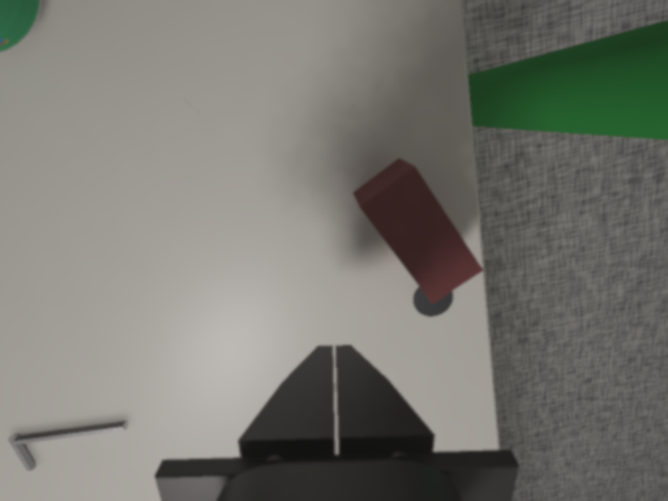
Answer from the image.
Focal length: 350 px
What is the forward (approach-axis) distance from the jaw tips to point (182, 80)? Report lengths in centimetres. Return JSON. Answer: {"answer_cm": 4.0}
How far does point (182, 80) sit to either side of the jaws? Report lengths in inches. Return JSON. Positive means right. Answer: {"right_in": -2.7}
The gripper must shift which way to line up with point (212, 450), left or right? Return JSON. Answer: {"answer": "left"}
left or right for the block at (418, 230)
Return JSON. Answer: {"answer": "right"}
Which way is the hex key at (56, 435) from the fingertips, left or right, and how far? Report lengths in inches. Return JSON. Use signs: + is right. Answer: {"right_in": -6.9}
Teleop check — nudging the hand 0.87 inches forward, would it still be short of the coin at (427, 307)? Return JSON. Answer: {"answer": true}
